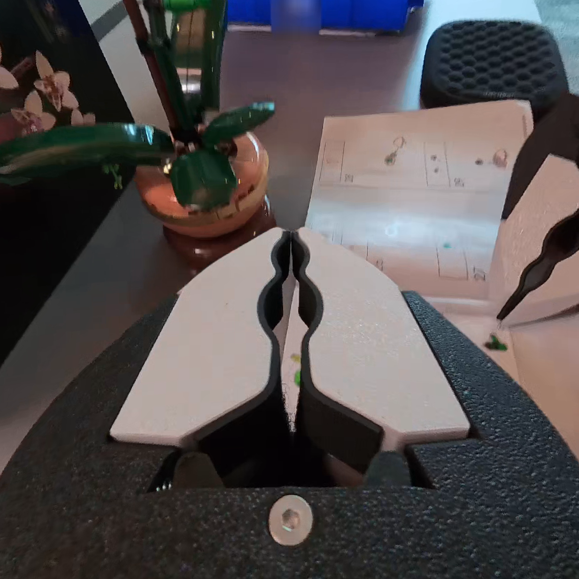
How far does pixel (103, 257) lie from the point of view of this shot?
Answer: Looks like 28.3 cm.
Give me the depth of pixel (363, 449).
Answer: Depth: 7.0 cm.
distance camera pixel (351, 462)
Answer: The camera is 7.6 cm from pixel (351, 462).
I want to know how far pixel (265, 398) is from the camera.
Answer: Close to 7.2 cm.
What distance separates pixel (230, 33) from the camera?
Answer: Close to 47.6 cm.
